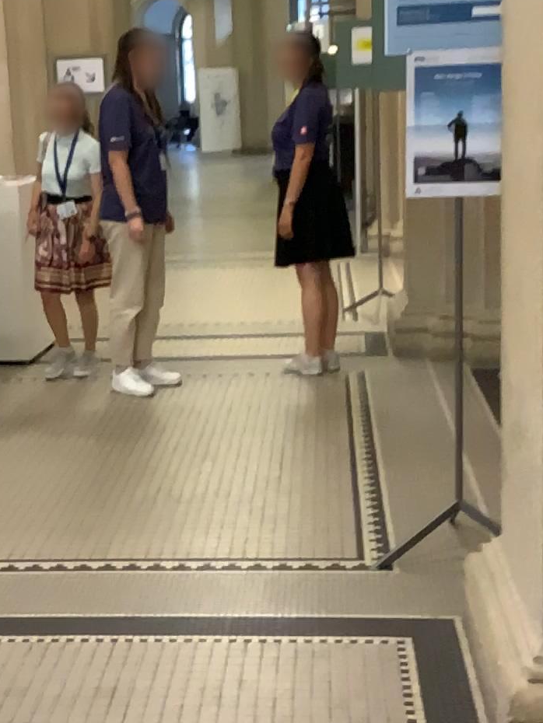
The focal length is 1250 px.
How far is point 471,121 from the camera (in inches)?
143

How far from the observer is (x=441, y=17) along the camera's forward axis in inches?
140

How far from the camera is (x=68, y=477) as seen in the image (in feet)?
15.2

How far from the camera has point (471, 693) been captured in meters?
2.92

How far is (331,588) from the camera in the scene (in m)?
3.62

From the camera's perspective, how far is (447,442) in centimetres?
493

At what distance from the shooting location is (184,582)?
12.1 feet

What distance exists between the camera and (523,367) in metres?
2.60

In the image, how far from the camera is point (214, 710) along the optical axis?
9.67ft
